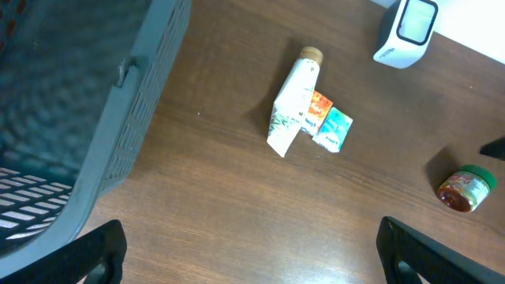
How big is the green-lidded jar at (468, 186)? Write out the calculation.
Real span: about 10.1 cm
Endpoints: (449, 206), (485, 169)
Span in pixels = sqrt((485 - 449)^2 + (206 - 169)^2) = 52 px
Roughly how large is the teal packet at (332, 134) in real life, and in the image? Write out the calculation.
Real span: about 7.6 cm
Endpoints: (324, 147), (344, 115)
Span in pixels = sqrt((344 - 324)^2 + (147 - 115)^2) = 38 px
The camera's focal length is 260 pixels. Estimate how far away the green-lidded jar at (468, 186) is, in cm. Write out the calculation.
Distance = focal length * real span / span in pixels = 260 * 10.1 / 52 = 50.5 cm
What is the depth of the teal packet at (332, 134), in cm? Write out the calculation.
Distance = focal length * real span / span in pixels = 260 * 7.6 / 38 = 52.0 cm
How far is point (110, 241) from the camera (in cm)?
8.7
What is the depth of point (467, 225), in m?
0.563
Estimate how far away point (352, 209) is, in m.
0.510
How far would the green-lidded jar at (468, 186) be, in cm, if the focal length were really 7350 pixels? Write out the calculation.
Distance = focal length * real span / span in pixels = 7350 * 10.1 / 52 = 1427.6 cm
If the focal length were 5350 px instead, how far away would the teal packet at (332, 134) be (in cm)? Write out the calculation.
Distance = focal length * real span / span in pixels = 5350 * 7.6 / 38 = 1070.0 cm
